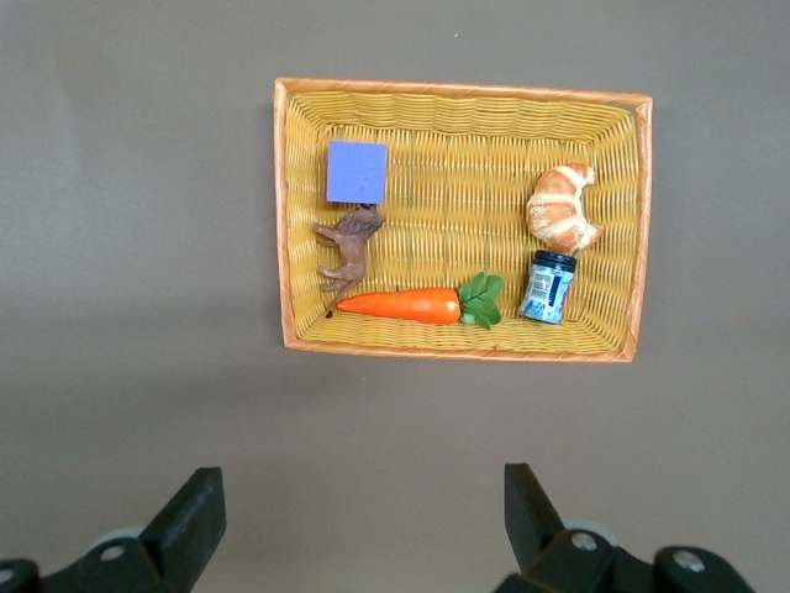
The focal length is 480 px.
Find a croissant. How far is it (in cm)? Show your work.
Pixel: (558, 222)
Opposite edges: (556, 167), (569, 252)
Apparent size = √((569 − 556)² + (252 − 167)²) = 86 px
True size ≈ 9.5 cm
Depth = focal length × true size / apparent size = 480 × 9.5 / 86 = 53.0 cm
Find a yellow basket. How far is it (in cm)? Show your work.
Pixel: (470, 148)
Opposite edges: (277, 215), (648, 228)
Apparent size = √((648 − 277)² + (228 − 215)²) = 371 px
True size ≈ 39.3 cm
Depth = focal length × true size / apparent size = 480 × 39.3 / 371 = 50.8 cm
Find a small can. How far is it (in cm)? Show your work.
Pixel: (552, 271)
Opposite edges: (539, 320), (557, 254)
Apparent size = √((557 − 539)² + (320 − 254)²) = 68 px
True size ≈ 7.7 cm
Depth = focal length × true size / apparent size = 480 × 7.7 / 68 = 54.4 cm
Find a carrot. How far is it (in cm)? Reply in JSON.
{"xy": [470, 303], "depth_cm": 54.8}
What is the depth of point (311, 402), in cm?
59.0
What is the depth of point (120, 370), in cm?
58.2
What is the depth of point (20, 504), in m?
0.600
